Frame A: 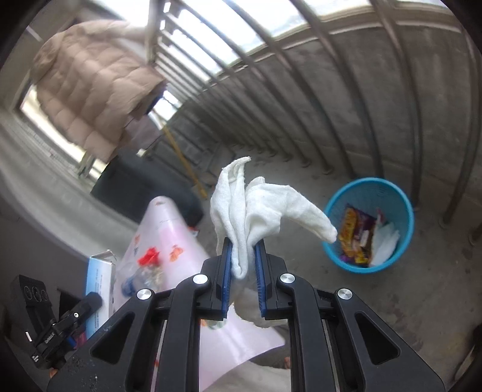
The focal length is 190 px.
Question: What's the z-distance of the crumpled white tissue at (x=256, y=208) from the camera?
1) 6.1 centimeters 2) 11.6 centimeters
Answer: 2

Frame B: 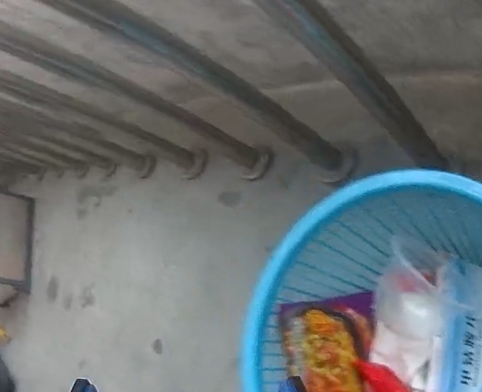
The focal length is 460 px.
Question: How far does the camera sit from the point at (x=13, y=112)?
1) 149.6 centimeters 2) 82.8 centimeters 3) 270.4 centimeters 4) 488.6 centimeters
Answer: 2

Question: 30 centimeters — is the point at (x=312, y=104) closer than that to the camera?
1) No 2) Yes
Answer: 1

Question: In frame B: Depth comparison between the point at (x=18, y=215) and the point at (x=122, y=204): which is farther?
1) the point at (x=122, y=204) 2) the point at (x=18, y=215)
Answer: 2

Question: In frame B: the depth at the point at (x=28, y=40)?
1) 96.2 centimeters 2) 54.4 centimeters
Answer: 2

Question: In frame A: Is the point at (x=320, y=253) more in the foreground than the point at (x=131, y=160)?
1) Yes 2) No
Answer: 1

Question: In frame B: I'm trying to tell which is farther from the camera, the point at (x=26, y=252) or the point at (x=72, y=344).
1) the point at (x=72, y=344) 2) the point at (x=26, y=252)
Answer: 2

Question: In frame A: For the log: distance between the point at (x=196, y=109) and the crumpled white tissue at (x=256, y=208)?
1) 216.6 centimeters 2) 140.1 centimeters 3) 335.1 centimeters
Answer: 2

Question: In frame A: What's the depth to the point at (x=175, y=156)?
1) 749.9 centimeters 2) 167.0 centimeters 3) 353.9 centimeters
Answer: 2

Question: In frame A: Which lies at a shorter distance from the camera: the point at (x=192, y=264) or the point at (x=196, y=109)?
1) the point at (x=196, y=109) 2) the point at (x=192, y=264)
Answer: 2

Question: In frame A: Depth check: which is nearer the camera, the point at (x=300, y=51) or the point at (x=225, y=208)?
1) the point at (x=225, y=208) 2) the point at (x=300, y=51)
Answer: 1

